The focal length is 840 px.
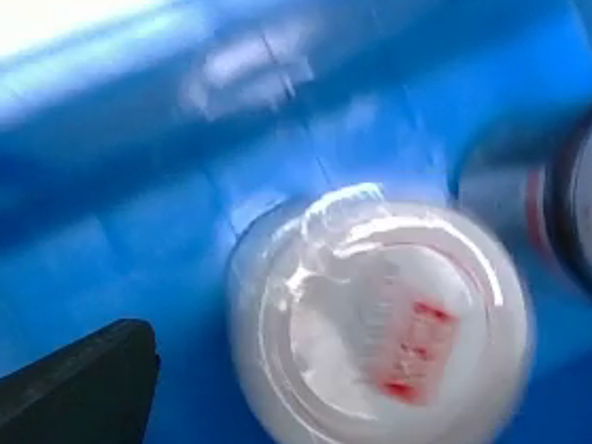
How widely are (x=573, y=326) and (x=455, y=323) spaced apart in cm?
11.6

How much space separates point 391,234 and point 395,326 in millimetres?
19

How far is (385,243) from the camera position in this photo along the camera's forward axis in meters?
0.172

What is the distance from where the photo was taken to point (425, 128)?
271mm

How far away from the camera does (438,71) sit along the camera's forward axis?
10.66 inches

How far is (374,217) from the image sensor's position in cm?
17.2

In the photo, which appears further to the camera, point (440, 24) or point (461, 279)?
point (440, 24)

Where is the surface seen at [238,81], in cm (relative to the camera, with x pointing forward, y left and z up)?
(23.7, 1.5, 3.9)

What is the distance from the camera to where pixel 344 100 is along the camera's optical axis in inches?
10.51

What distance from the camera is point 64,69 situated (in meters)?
0.168

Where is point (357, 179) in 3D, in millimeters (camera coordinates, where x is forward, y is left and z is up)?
(268, -20, 14)

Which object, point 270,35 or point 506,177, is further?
point 506,177

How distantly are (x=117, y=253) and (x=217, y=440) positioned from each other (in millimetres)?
65

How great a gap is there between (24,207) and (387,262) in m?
0.124

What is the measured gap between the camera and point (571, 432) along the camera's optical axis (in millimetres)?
250

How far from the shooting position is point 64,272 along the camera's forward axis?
0.256 metres

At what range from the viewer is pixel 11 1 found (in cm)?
25.5

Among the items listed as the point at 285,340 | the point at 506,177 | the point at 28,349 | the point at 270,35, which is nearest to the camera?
the point at 285,340

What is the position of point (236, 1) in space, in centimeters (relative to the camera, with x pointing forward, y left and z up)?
(17.4, 1.2, 4.5)

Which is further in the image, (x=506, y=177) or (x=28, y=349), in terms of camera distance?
(x=28, y=349)

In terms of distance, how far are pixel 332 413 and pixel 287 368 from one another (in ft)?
0.043

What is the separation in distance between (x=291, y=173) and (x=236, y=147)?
1.9 centimetres

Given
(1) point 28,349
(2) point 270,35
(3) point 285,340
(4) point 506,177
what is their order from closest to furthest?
(3) point 285,340
(2) point 270,35
(4) point 506,177
(1) point 28,349
